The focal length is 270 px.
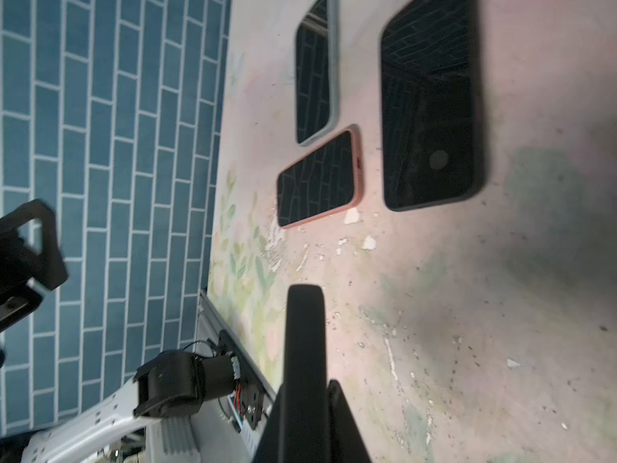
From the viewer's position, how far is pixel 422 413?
0.19 m

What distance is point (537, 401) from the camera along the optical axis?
0.14 meters

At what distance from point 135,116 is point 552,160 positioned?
0.71 metres

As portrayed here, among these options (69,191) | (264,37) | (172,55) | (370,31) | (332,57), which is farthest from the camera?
(172,55)

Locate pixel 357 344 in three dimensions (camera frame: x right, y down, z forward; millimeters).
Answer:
(47, 102, 250)

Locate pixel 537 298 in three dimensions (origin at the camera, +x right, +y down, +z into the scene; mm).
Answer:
(126, 35, 146)

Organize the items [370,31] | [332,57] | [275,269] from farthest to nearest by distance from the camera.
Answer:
[275,269], [332,57], [370,31]

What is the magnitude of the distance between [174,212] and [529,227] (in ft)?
2.26

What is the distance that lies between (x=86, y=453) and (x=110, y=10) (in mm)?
731

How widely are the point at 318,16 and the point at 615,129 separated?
294 mm

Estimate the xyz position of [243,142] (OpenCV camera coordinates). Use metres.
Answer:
(-0.126, -0.159, 0.520)

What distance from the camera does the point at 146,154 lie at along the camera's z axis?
0.61 m

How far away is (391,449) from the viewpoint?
0.696ft

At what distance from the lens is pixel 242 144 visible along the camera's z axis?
0.52 metres

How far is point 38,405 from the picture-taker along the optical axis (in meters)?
0.56

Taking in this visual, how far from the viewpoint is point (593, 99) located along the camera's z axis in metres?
0.14

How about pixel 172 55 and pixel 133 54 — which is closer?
pixel 133 54

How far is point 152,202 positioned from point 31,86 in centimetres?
26.8

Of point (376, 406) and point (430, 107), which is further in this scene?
point (376, 406)

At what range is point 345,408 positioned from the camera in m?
0.07

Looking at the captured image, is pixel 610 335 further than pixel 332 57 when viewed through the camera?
No

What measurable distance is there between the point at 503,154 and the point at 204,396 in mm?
466

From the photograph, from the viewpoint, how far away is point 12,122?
1.605 ft
